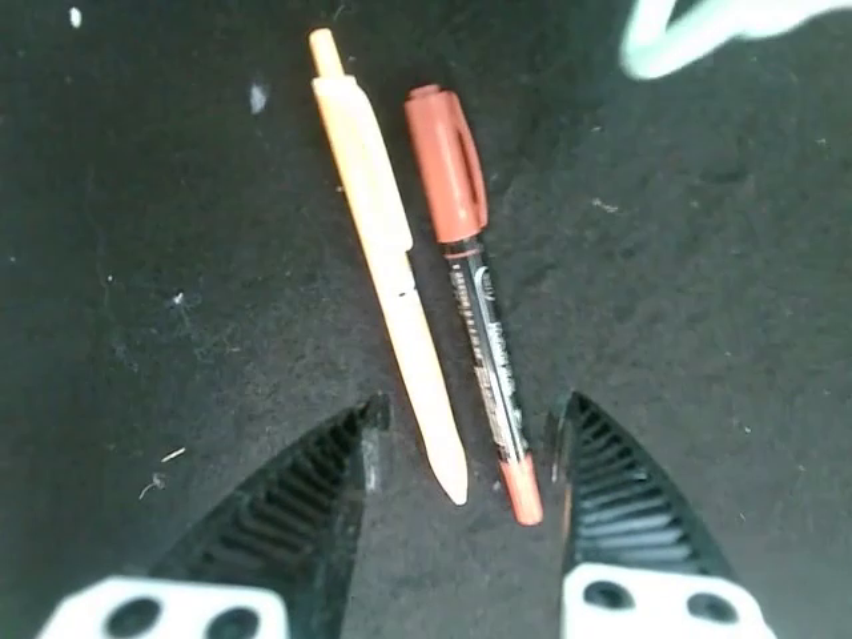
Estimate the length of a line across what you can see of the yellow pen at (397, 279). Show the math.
Real size ≈ 15.6 cm
Opposite edges: (322, 28), (464, 502)
Apparent size = sqrt((464 - 322)^2 + (502 - 28)^2) = 495 px
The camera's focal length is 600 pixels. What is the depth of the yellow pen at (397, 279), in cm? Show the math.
Distance from the camera = focal length * real size / apparent size = 600 * 15.6 / 495 = 18.9 cm
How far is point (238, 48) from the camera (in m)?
0.165
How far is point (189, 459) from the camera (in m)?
0.195
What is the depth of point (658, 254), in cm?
19.6
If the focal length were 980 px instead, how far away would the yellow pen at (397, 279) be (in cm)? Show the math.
Distance from the camera = focal length * real size / apparent size = 980 * 15.6 / 495 = 30.9 cm
